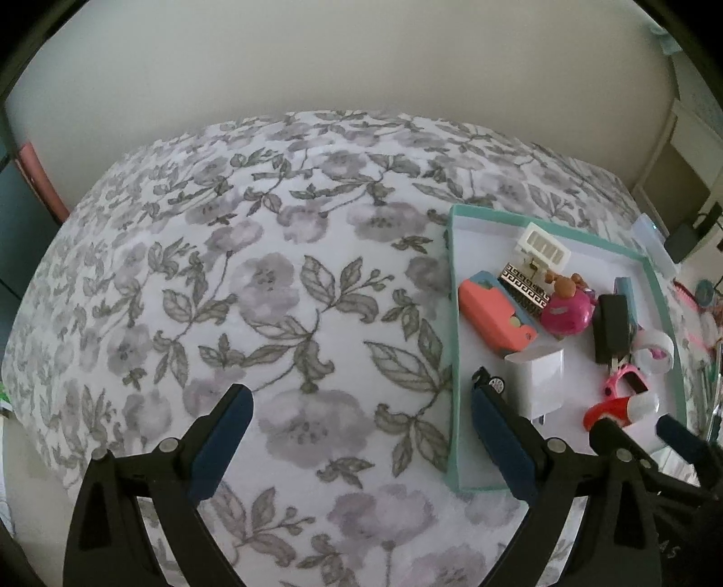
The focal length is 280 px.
Which of the floral bedspread located at 280,289 or the surface at 234,205 is the shorter distance from the camera?

That's the floral bedspread located at 280,289.

Depth reading at the surface at 241,100? No need to be exact.

Roughly 42 cm.

Is the surface at 325,176 less than 60 cm away from where the picture was taken?

yes

From the viewpoint of this shot, is the surface at 364,364 under 9.6 cm away?

no

When you look at this picture and think about how far things are from the camera, which would you say is nearer, the surface at 363,500 or the surface at 251,311?

The surface at 363,500 is the nearer one.

Estimate the camera's range to the surface at 221,375. No need to be exact.

Roughly 20 cm from the viewpoint.

How distant is the surface at 221,375 from the surface at 251,311? No need to be exact.

They're about 6 cm apart.

